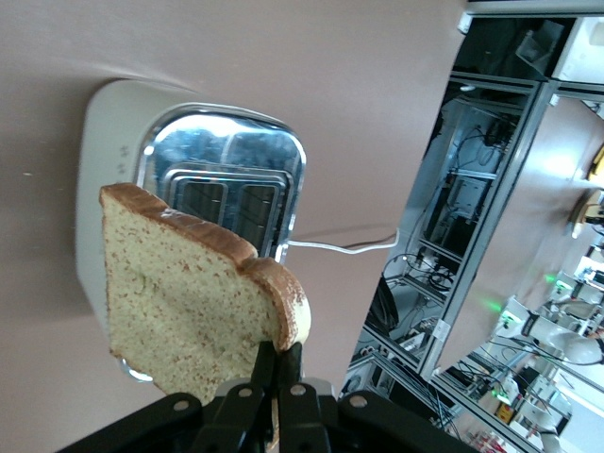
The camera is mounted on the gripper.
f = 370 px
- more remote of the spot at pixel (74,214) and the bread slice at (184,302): the spot at pixel (74,214)
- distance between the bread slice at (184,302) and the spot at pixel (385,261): 28.7 inches
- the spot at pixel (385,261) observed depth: 33.8 inches
